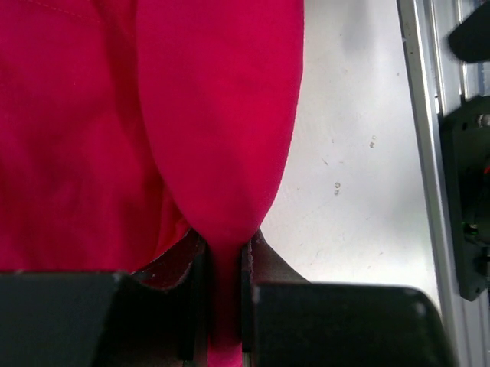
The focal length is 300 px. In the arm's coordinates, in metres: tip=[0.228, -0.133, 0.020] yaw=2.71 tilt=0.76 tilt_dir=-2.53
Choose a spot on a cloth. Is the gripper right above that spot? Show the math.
Cloth: at (226, 253)
Spot straight below the gripper: (217, 209)
Gap right in the picture ≈ -0.022 m (measured parallel to the ground, though from here the point appears right of the landing spot)
Gap up in the picture ≈ 0.009 m (measured parallel to the ground, though from here the point appears below the landing spot)
Picture right, in the arm's axes = (cos(yaw), sin(yaw)) = (cos(2.71), sin(2.71)) = (-0.908, 0.418)
Picture up, in the arm's axes = (-sin(yaw), cos(yaw)) = (-0.418, -0.908)
Move = gap right × picture right + gap up × picture up = -0.022 × (-0.908, 0.418) + 0.009 × (-0.418, -0.908) = (0.016, -0.017) m
Goal = tip + move = (0.228, -0.133) + (0.016, -0.017) = (0.244, -0.150) m
Length of the move = √(0.016² + (-0.017)²) = 0.023 m
Lined up (within 0.02 m)? 0.023 ≥ 0.02, so no
